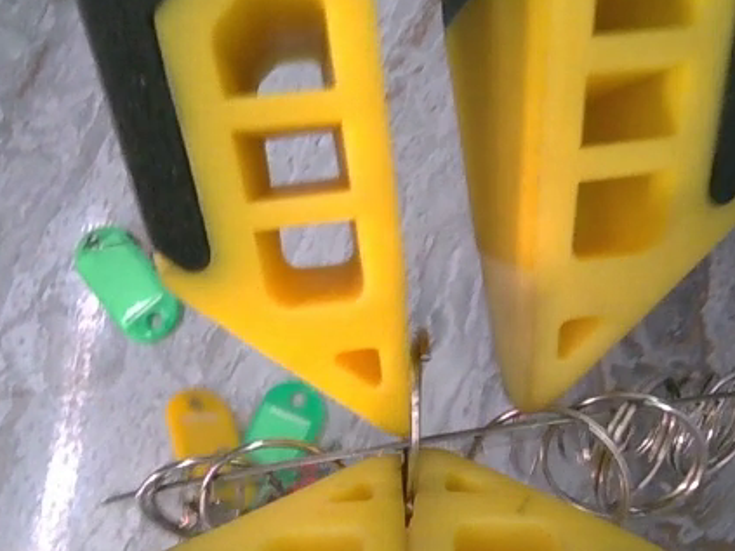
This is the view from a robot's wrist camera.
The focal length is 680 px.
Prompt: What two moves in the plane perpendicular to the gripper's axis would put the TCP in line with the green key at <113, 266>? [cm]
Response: To center the green key at <113, 266> on the tool axis, the gripper moves 10.5cm left and 4.4cm down.

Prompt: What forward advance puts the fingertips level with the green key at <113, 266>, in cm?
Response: The approach depth from the fingertips to the green key at <113, 266> is about 14.8cm.

